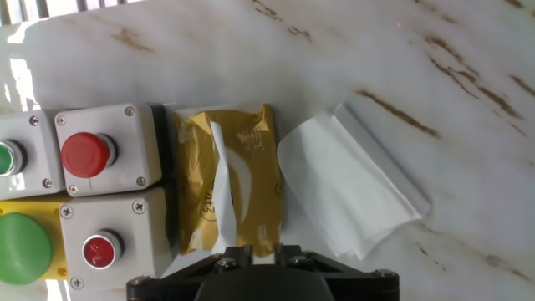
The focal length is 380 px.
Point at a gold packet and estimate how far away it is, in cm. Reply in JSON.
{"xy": [247, 129], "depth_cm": 32.6}
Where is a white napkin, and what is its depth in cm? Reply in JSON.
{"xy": [359, 197], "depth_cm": 36.1}
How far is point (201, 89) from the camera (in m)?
0.366
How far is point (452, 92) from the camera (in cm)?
35.5
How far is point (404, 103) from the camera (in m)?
0.358
